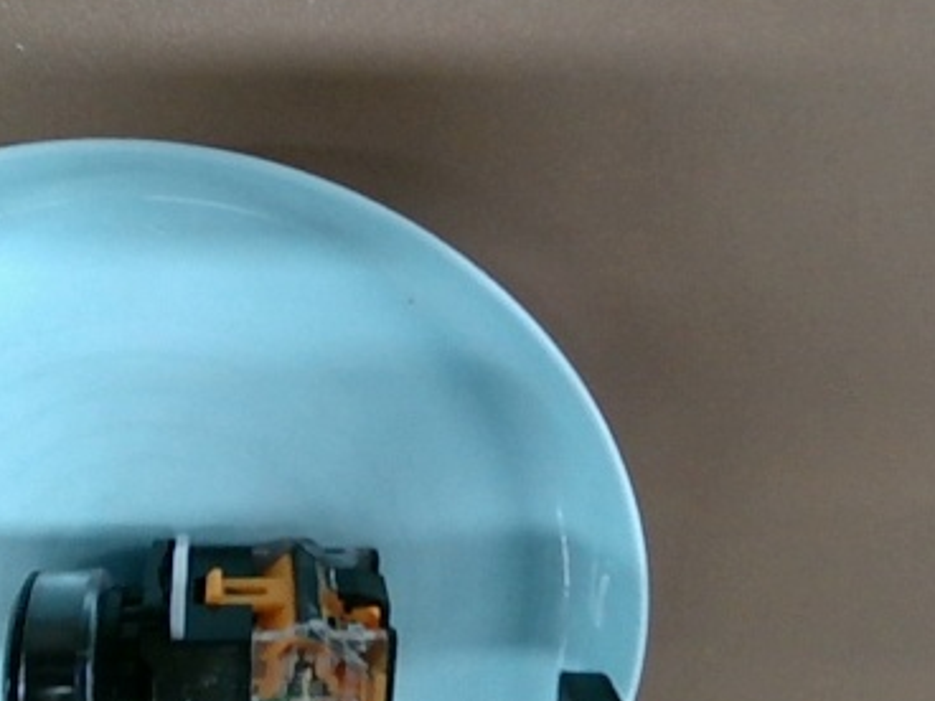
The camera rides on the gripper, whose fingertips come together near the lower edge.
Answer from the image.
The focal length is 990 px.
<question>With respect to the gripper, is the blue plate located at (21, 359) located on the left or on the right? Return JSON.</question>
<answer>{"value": "left"}</answer>
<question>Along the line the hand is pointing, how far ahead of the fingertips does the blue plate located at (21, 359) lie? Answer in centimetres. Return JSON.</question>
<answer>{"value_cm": 2.2}</answer>
